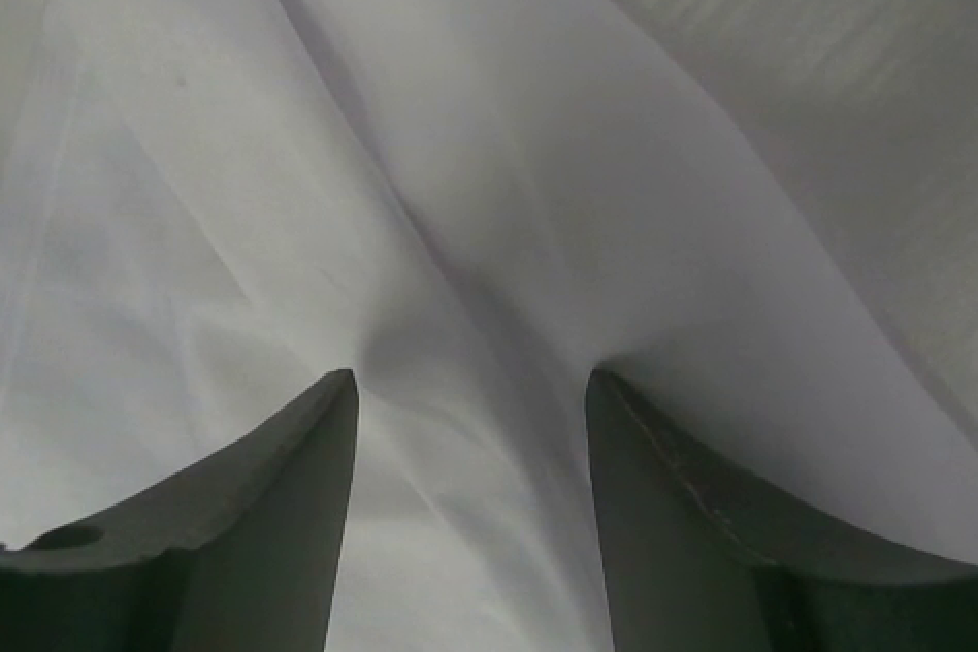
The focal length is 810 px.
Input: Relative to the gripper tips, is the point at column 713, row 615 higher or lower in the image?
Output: lower
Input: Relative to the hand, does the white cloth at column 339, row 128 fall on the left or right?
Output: left
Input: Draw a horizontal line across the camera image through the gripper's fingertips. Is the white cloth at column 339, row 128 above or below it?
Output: above
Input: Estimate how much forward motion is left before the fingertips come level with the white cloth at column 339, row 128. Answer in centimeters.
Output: 5.2
